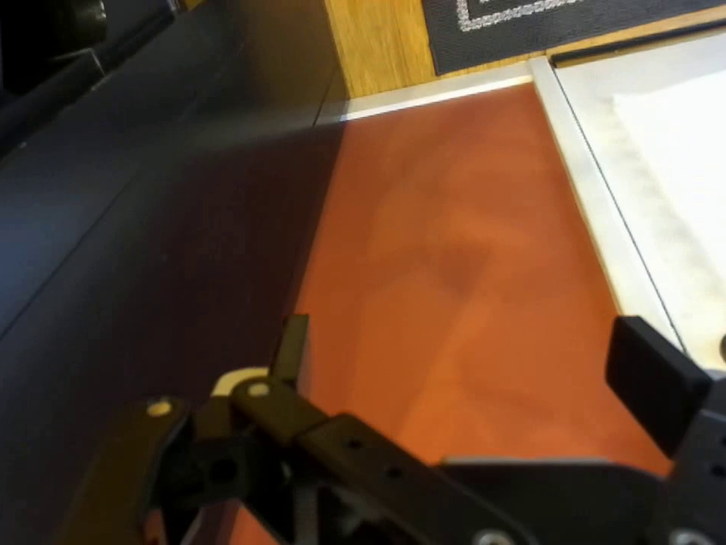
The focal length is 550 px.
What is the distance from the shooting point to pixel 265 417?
10.6cm

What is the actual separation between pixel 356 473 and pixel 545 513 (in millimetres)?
30

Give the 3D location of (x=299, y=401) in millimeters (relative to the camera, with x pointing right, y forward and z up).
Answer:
(-13, 113, -26)

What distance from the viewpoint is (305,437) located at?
0.094 meters

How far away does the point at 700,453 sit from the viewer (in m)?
0.090

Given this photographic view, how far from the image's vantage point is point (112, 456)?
0.309 ft

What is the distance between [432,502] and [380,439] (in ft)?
0.056

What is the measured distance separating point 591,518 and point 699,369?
0.064 m

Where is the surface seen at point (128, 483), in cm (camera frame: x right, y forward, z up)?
(-3.7, 8.8, -3.4)

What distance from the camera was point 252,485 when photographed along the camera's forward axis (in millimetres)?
116

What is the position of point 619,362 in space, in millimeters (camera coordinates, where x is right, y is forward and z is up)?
(72, 157, -25)

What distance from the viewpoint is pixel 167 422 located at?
0.103m

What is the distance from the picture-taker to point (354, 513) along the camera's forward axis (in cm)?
8.6

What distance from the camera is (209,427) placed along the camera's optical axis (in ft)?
0.369

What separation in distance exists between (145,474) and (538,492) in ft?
0.208

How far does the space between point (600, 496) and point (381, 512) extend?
0.121 feet

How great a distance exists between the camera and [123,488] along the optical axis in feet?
0.284
